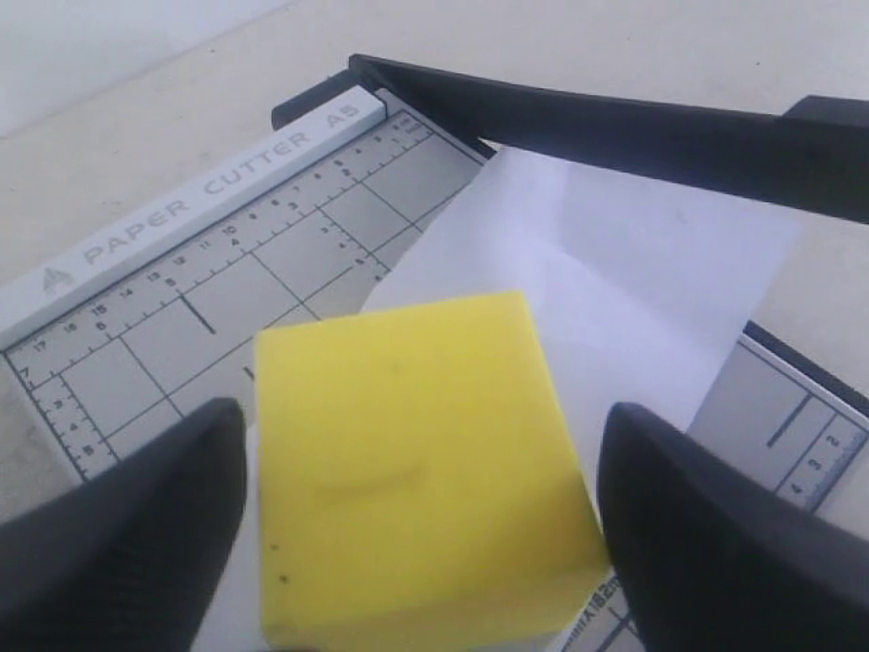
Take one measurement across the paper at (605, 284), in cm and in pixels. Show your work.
Physical size ≈ 11.0 cm
Edge pixels: (476, 178), (715, 374)
Size in pixels = √((715 - 476)² + (374 - 178)²) = 309 px
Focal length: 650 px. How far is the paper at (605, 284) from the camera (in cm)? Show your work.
Depth = focal length · physical size / size in pixels = 650 · 11.0 / 309 = 23.1 cm
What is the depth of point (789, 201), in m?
0.17
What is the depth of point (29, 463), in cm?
22.9
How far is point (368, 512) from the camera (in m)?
0.12
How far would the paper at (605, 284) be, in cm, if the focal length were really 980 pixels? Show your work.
Depth = focal length · physical size / size in pixels = 980 · 11.0 / 309 = 34.9 cm
